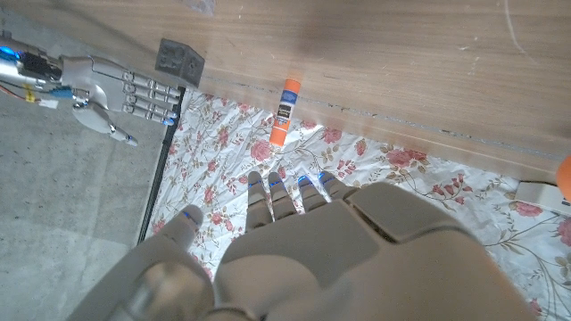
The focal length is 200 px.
The distance between the camera and the surface at (x=460, y=203) comes out to 52.1cm.
Weighing the surface at (x=186, y=172) against the surface at (x=491, y=73) for camera distance, the nearer is the surface at (x=491, y=73).
From where the picture was taken, the surface at (x=343, y=28) is about 16.7cm away.
